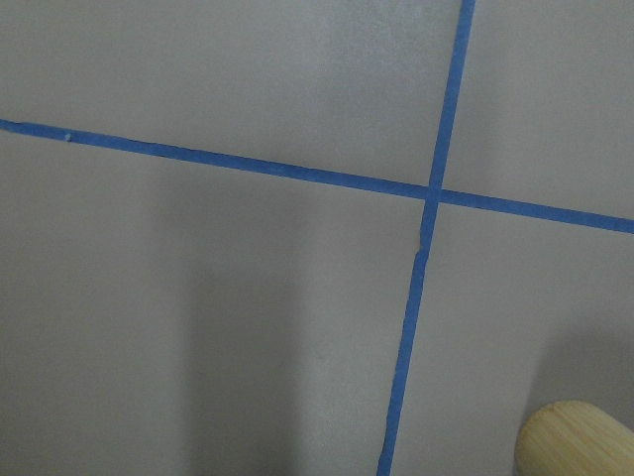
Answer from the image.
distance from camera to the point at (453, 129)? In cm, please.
34.6 cm
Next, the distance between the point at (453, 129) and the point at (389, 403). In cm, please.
21.6 cm
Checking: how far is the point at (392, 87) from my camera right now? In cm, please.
34.8 cm
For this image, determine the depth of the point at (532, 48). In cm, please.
34.2 cm
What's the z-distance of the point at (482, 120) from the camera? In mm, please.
345 mm
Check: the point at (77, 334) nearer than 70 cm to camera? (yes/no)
yes
